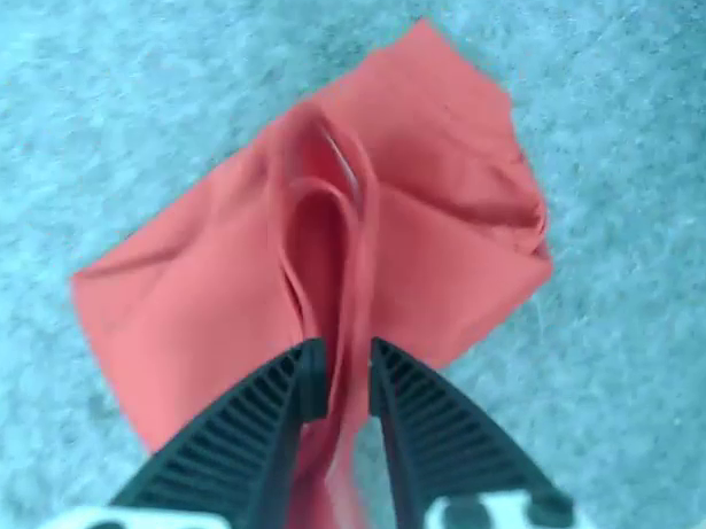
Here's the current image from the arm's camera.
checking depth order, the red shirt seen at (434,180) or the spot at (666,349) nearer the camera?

red shirt seen at (434,180)

